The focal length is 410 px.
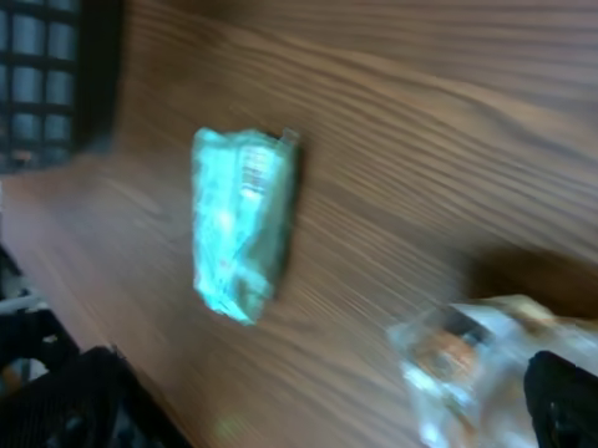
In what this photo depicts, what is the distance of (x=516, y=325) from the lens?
159mm

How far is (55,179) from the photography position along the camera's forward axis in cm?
51.7

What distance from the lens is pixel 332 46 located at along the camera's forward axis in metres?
0.23

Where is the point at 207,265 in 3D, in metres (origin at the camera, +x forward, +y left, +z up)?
(0.256, 0.056, -0.026)

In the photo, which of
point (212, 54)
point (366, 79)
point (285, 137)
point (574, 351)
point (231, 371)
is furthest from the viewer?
point (231, 371)

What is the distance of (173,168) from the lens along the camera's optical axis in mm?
345

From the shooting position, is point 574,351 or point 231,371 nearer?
point 574,351

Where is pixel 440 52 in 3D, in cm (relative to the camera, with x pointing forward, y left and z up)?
(18.6, -6.7, 8.1)

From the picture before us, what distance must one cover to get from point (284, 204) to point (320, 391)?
0.415 ft

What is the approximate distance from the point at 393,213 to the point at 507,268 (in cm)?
6.3

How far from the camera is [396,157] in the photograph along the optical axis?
0.21 m

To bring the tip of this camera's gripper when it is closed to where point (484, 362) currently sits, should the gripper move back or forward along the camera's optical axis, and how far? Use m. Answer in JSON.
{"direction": "forward", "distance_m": 0.074}

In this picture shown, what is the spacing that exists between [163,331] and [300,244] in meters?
0.20

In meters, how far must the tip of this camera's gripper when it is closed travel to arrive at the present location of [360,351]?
0.15

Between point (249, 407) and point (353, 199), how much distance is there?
19.4 cm

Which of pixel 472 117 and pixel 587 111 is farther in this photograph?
pixel 472 117

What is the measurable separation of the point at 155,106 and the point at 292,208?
17.3 cm

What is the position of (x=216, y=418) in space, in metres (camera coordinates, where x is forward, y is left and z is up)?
(0.354, 0.071, -0.168)

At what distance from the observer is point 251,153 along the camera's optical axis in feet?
0.77

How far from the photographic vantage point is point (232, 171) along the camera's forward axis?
24.2cm

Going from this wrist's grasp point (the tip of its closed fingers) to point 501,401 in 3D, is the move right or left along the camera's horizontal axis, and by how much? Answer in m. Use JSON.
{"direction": "right", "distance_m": 0.078}

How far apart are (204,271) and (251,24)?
0.534 ft

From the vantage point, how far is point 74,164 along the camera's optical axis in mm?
474

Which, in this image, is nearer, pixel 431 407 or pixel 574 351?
pixel 574 351

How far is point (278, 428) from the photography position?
300mm

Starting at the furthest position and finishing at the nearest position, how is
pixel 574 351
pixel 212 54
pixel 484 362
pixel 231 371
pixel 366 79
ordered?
pixel 231 371 > pixel 212 54 > pixel 366 79 > pixel 484 362 > pixel 574 351

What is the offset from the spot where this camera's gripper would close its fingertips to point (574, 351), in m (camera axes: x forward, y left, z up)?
(0.052, -0.098, -0.015)
